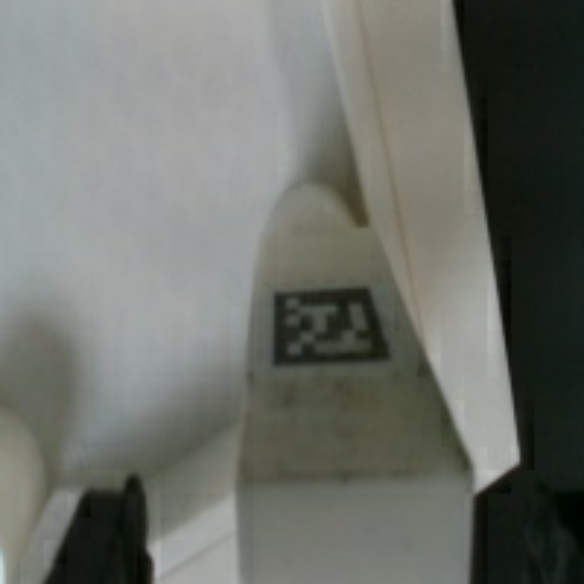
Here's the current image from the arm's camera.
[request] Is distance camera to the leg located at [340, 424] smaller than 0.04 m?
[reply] no
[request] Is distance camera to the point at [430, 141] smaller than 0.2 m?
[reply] yes
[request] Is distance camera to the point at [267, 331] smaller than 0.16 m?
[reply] yes
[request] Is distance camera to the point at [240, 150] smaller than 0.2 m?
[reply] yes
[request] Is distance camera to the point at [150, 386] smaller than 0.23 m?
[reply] yes
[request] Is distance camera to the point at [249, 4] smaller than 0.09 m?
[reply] no
